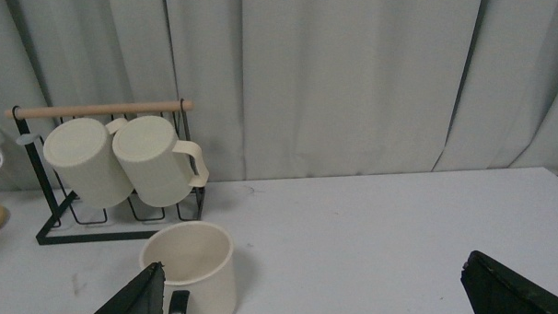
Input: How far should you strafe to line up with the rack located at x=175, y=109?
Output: 136 mm left
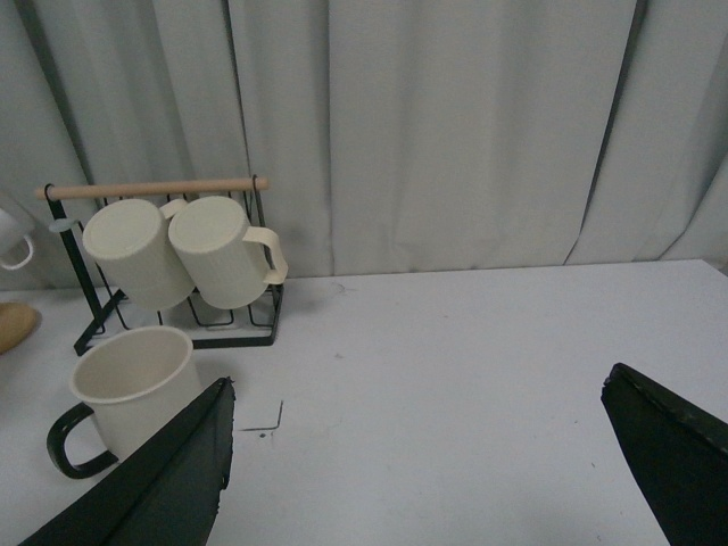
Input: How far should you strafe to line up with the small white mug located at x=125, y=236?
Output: 235 mm left
